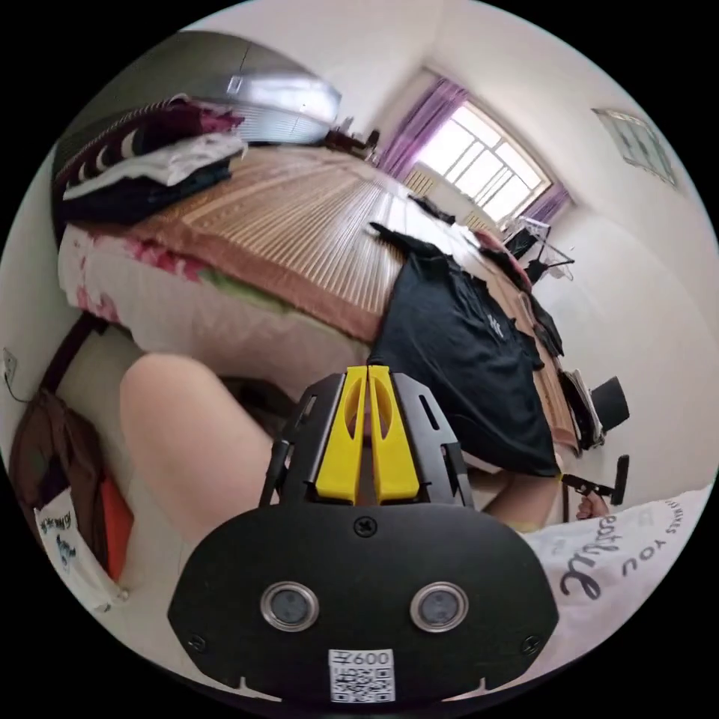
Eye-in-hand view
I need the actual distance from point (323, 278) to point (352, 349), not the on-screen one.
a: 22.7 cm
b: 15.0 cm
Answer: b
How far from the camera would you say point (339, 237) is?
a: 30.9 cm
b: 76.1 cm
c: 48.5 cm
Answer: c
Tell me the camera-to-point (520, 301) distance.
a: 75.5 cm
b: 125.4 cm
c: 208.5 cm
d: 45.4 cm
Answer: b
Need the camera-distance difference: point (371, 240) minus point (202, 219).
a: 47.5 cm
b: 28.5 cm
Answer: b
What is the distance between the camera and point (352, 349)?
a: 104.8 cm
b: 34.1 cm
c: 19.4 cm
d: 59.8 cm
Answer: b
